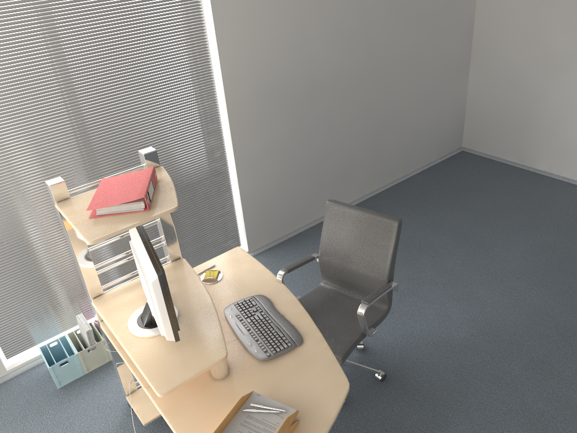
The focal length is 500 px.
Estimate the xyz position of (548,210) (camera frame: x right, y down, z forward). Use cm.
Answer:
(242, -6, 465)

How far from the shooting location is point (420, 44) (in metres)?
4.84

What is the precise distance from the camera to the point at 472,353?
3248mm

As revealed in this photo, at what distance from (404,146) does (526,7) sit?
1.71m

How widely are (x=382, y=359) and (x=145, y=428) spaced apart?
1.53 meters

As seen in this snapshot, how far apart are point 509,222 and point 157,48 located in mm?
3326

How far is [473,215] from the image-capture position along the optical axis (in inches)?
184

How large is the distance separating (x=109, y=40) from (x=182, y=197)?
1.24 m

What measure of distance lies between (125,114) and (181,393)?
194 cm

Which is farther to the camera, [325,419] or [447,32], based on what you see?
[447,32]

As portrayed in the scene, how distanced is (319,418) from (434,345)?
1.52 metres

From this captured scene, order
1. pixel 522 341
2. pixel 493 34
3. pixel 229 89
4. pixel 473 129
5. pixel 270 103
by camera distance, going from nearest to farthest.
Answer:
pixel 522 341 < pixel 229 89 < pixel 270 103 < pixel 493 34 < pixel 473 129

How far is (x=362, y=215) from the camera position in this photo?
9.42 feet

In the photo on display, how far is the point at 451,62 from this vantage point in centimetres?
525

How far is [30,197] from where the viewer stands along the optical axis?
316cm

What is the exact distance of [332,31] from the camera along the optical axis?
411 cm

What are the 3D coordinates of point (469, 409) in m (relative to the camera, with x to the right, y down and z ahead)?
(1.05, 1.12, 2.89)

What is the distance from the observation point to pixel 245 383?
89.2 inches

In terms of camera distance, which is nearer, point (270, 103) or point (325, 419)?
point (325, 419)

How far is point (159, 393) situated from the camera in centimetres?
206

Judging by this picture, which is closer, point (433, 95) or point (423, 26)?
point (423, 26)

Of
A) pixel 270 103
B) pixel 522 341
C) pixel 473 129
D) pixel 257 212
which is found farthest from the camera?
pixel 473 129

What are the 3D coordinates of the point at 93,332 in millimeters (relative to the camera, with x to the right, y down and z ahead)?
(-1401, 835, 3585)
